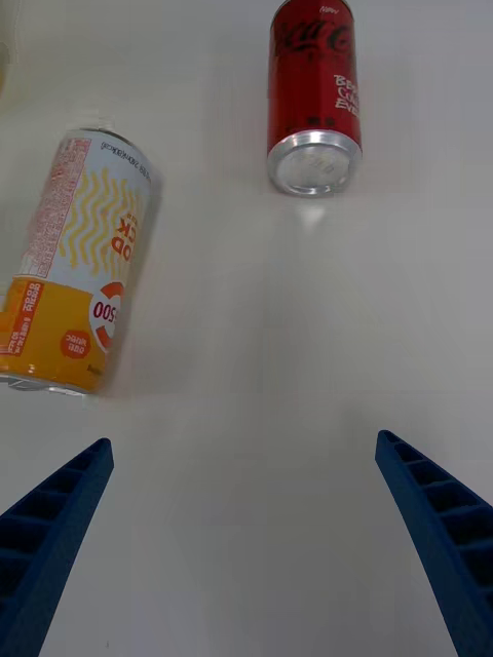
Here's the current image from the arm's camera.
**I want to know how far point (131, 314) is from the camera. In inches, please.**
9.1

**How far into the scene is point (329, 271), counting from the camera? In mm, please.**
236

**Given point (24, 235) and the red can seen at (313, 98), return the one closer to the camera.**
red can seen at (313, 98)

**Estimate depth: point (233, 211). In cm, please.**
24.8

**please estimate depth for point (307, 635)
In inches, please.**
7.3

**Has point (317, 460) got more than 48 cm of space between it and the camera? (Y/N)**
N

